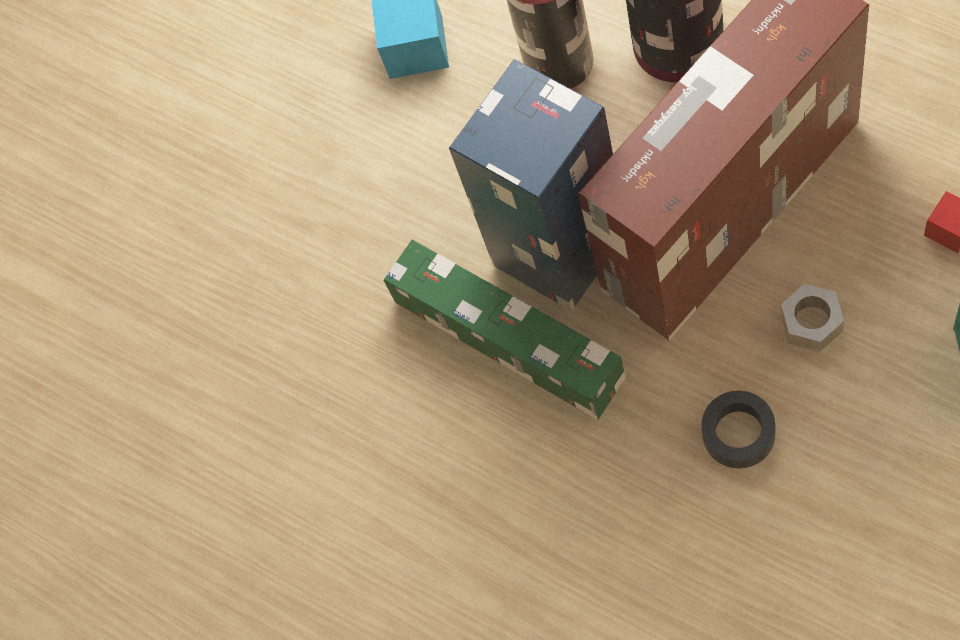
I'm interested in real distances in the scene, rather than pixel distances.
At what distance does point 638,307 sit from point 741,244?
0.09 meters

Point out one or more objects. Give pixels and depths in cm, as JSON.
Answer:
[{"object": "box", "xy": [506, 329], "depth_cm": 121.8}, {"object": "nut", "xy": [812, 300], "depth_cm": 122.5}]

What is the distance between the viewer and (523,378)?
125.1cm

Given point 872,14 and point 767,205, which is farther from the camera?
point 872,14

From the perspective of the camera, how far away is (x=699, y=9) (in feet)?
4.04

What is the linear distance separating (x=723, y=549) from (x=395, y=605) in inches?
8.94

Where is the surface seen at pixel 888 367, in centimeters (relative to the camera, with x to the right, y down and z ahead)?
(28.2, 3.3, 121.2)

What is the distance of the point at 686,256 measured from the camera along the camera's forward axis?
1.15 metres

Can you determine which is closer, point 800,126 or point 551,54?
point 800,126

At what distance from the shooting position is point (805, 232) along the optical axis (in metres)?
1.26

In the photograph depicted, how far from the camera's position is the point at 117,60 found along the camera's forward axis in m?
1.40

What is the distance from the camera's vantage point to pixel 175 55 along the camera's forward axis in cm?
139.6

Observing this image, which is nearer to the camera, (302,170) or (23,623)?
(23,623)

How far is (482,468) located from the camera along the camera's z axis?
1.23 metres

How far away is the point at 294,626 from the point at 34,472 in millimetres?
233

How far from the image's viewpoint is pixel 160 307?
1316 mm

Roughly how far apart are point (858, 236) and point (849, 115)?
0.09 m

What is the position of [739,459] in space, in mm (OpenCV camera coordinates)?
(175, 94, 1185)
